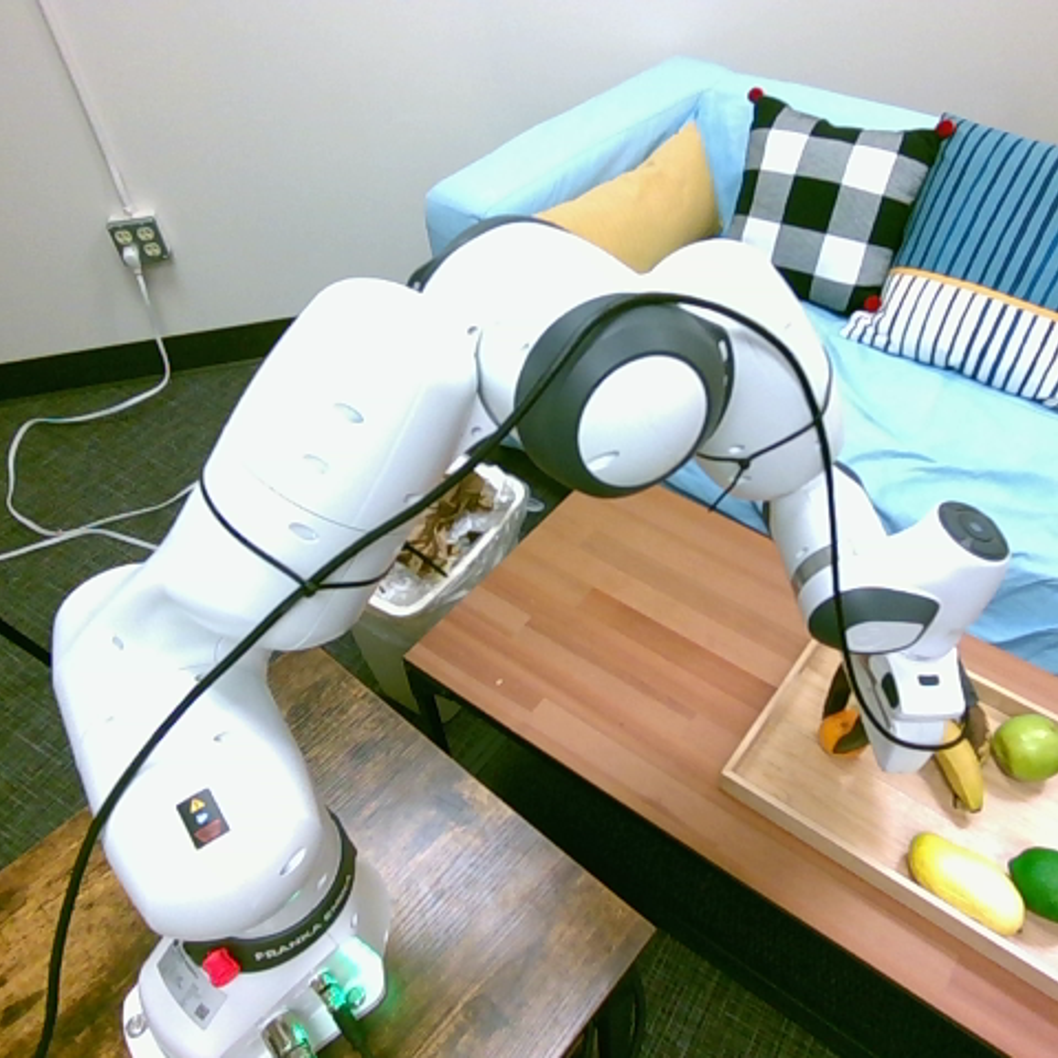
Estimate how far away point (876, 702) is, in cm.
89.2
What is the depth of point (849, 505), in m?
0.795
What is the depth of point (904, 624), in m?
0.737
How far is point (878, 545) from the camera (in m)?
0.761
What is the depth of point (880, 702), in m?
0.883
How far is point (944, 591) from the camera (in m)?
0.751
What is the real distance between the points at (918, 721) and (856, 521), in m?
0.205
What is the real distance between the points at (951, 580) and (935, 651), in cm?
10.1
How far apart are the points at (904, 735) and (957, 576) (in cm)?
17.6
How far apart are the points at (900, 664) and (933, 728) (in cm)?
6.8
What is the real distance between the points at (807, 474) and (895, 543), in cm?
23.4
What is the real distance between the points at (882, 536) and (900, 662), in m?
0.129
